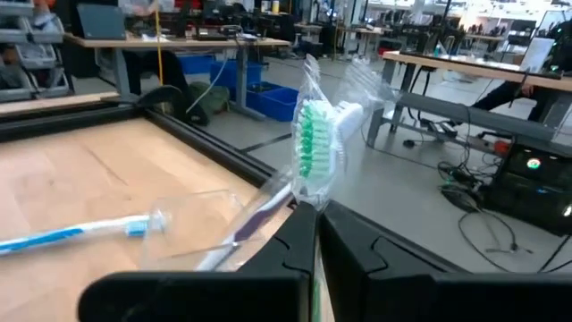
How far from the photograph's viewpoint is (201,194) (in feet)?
1.103

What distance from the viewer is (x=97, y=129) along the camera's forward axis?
465 millimetres

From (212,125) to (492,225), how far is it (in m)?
2.298

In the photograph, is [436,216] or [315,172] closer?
[315,172]

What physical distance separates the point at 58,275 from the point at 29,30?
186.3 cm

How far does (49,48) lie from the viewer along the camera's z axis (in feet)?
5.181

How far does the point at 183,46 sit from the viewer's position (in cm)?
209.2

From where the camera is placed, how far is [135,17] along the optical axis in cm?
203.8

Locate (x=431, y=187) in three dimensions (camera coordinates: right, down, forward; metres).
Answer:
(1.055, 0.185, 2.110)

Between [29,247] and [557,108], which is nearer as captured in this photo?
[29,247]

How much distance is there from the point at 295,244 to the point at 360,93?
101 millimetres

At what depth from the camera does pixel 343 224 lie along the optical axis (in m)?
0.082

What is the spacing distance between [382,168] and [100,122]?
211.0cm

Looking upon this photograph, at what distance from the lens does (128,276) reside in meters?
0.035

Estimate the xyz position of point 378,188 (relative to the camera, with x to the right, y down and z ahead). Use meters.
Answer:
(0.638, 0.183, 2.023)

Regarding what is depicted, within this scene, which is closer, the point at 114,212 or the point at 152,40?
the point at 114,212

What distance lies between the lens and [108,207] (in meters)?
0.302
